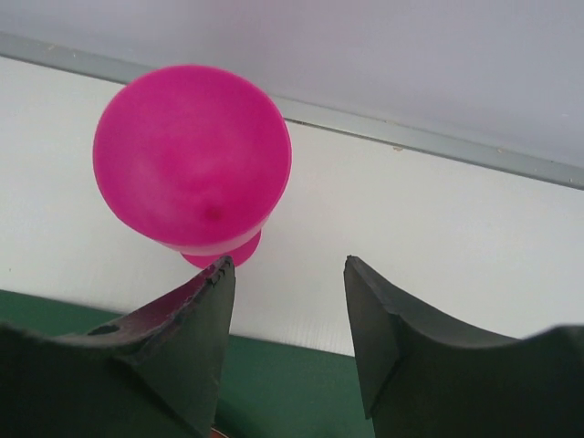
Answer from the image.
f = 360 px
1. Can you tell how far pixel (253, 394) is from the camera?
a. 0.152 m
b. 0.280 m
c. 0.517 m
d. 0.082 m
b
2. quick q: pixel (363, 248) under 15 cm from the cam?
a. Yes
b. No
b
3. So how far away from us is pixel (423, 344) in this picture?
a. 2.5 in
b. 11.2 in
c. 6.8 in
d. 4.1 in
a
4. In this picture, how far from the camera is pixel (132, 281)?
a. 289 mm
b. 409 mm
a
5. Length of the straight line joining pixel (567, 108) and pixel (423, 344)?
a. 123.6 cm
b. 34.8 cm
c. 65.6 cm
b
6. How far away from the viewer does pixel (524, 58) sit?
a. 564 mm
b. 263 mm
b
